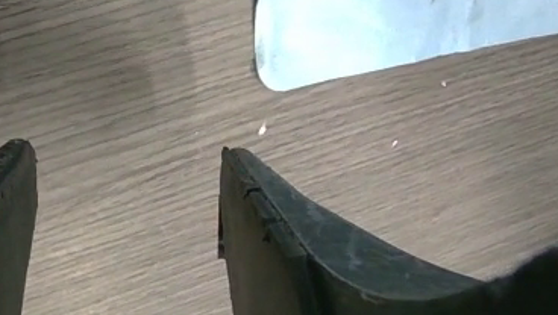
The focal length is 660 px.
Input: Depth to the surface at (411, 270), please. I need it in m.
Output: 0.083 m
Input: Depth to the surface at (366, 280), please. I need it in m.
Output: 0.076 m
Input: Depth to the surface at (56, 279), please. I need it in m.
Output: 0.187 m
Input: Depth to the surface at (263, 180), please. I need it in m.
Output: 0.120 m
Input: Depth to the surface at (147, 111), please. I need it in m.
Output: 0.169 m
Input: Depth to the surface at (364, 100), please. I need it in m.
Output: 0.203 m
